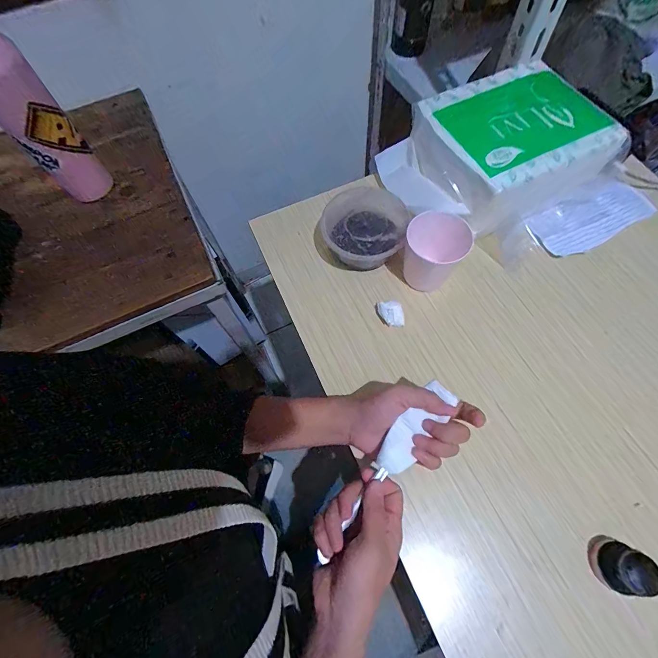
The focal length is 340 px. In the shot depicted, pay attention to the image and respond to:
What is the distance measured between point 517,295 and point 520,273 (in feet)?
0.102

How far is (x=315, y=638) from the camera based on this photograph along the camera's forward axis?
0.266 m

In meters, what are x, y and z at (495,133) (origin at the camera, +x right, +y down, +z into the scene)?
(0.206, -0.242, 0.417)

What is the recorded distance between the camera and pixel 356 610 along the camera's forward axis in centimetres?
26.4

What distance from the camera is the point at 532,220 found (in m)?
0.482

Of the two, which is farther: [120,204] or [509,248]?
[120,204]

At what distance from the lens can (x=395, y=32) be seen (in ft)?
2.341

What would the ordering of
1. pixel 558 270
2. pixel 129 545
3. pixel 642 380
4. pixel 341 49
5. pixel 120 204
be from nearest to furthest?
1. pixel 129 545
2. pixel 642 380
3. pixel 558 270
4. pixel 120 204
5. pixel 341 49

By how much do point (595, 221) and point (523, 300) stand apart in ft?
0.552

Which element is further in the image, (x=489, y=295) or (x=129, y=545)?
(x=489, y=295)

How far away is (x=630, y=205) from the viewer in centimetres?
47.3

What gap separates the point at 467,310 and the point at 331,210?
22.2cm

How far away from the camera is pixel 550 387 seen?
1.337ft

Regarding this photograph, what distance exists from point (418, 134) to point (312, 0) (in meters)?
0.456

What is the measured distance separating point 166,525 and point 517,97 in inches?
23.29

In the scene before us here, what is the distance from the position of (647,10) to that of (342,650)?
3.992 feet

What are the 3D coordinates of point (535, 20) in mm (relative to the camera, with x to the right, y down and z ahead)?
(269, -402, 437)

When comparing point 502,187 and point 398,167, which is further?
point 398,167

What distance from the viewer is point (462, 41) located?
2.459 feet

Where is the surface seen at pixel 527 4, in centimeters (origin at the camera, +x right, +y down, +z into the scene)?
(25.6, -41.8, 43.2)

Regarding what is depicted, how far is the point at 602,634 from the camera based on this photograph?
0.318 metres

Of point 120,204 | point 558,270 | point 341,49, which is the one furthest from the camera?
point 341,49

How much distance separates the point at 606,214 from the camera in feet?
1.566
